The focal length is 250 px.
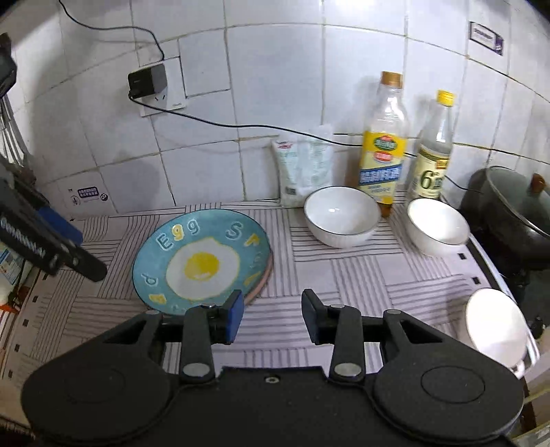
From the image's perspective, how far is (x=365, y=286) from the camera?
1.116ft

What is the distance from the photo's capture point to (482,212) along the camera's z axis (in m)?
0.404

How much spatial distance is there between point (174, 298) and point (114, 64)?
0.400 m

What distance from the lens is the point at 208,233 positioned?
0.401 meters

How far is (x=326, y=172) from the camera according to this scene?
16.49 inches

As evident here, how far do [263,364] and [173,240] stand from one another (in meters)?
0.238

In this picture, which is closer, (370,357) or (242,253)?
(370,357)

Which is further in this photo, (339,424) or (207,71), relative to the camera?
(207,71)

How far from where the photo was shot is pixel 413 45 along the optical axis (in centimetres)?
29.5

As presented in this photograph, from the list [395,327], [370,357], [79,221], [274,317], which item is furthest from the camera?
[79,221]

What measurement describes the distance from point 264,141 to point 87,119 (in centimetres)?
35.1

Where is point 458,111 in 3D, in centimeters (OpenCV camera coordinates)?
(38.0, -26.2, 37.1)

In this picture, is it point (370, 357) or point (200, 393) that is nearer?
point (200, 393)

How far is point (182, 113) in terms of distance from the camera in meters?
0.380

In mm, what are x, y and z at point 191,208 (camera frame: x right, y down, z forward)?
(-161, -62, 488)

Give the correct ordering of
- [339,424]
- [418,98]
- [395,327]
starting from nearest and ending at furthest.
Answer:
[339,424], [395,327], [418,98]

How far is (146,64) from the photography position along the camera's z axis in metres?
0.308

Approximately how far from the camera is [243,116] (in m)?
0.395

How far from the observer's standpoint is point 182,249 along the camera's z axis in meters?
0.386

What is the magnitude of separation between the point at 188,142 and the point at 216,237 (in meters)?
0.184

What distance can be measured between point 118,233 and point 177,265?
0.198 meters

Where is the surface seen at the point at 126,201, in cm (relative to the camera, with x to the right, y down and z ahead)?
(-31.8, -8.3, 48.7)

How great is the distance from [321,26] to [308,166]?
0.795 feet
